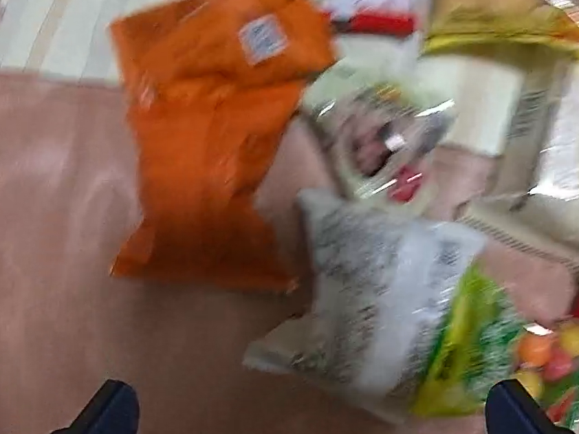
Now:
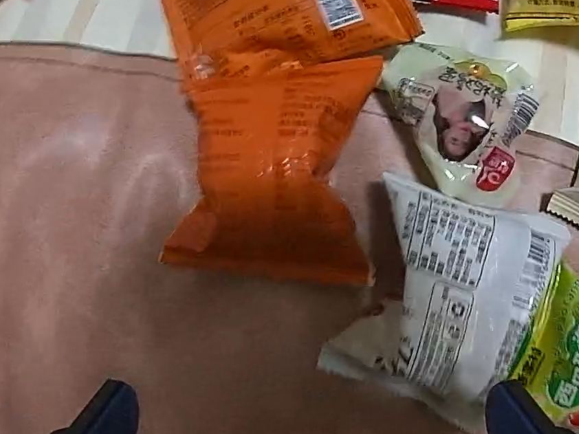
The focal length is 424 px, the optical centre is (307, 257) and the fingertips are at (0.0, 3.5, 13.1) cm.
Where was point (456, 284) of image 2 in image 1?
[367, 289]
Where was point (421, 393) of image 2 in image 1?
[339, 388]
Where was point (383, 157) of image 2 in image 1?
[303, 174]
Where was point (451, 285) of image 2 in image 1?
[362, 290]
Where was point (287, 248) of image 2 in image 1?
[217, 261]
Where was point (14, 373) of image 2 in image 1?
out of view
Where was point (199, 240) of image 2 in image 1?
[144, 254]
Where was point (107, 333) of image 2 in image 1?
[69, 340]
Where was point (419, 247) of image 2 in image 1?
[331, 256]
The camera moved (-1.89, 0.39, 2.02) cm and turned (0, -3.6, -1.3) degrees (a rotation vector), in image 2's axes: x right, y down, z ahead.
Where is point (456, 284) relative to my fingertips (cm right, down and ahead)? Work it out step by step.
In image 1: (367, 289)
Lens distortion: too large to triangulate
Depth ≈ 14.0 cm
Right of the camera ≈ 5.1 cm
Down from the camera ≈ 0.9 cm
From the fingertips = (right, down, depth) − fingertips = (5.1, 0.9, 14.0) − (0.0, 3.5, 13.1) = (5.1, -2.6, 0.9) cm
Between the fingers? no
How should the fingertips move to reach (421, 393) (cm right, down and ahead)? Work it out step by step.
In image 1: (339, 388)
Lens distortion: too large to triangulate
Depth ≈ 14.3 cm
Right of the camera ≈ 4.1 cm
Down from the camera ≈ 4.9 cm
From the fingertips = (right, down, depth) − fingertips = (4.1, 4.9, 14.3) − (0.0, 3.5, 13.1) = (4.1, 1.4, 1.2) cm
Between the fingers? maybe
